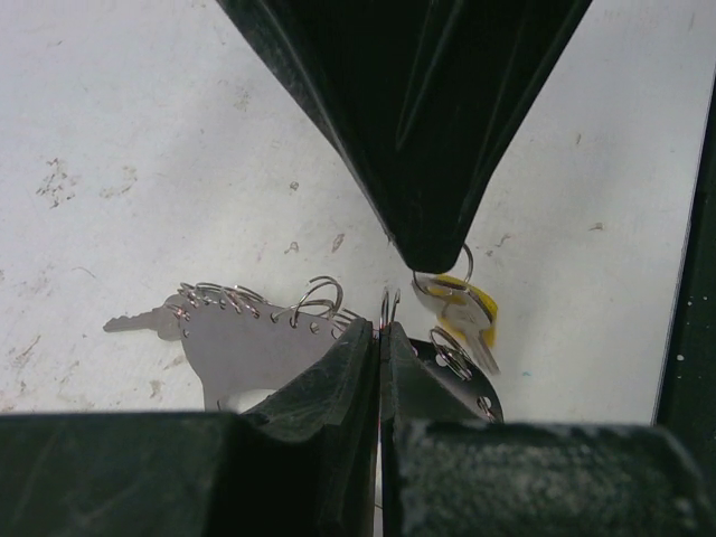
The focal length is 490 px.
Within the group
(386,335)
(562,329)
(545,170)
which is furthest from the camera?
(545,170)

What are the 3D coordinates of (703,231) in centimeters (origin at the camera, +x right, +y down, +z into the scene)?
(15.5, -1.7, 20.4)

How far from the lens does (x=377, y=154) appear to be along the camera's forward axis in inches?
3.94

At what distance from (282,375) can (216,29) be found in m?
0.253

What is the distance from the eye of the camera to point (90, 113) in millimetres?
331

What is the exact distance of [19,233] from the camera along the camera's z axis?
0.995 ft

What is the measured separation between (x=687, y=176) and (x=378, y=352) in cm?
18.5

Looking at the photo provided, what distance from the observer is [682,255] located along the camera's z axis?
203mm

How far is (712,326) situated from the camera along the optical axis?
0.189 m

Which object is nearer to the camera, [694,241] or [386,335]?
[386,335]

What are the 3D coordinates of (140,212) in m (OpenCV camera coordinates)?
(-0.124, -0.032, 0.287)

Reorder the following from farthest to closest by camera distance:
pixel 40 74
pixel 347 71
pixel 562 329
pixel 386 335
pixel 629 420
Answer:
pixel 40 74 → pixel 562 329 → pixel 629 420 → pixel 386 335 → pixel 347 71

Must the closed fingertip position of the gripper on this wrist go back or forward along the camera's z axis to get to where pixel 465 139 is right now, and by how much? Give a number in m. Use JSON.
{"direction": "back", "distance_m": 0.045}

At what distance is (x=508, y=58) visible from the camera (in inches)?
3.80

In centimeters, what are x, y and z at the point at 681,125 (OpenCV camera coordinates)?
(16.0, -7.1, 22.6)

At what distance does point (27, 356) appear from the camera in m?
0.267

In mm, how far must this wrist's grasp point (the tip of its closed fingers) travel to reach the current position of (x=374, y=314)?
79

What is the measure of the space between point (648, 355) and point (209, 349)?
19.2 centimetres

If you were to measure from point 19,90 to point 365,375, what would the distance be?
0.378 meters

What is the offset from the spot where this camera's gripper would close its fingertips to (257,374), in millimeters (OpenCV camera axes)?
(-49, 26, 61)

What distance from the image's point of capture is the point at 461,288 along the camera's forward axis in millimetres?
221

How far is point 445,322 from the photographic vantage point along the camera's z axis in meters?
0.216

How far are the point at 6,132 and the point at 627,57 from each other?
393 mm

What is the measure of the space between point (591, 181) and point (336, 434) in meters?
0.207

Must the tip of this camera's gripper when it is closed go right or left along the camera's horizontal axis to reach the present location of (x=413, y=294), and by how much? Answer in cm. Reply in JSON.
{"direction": "right", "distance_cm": 2.0}

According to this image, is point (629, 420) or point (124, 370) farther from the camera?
point (124, 370)
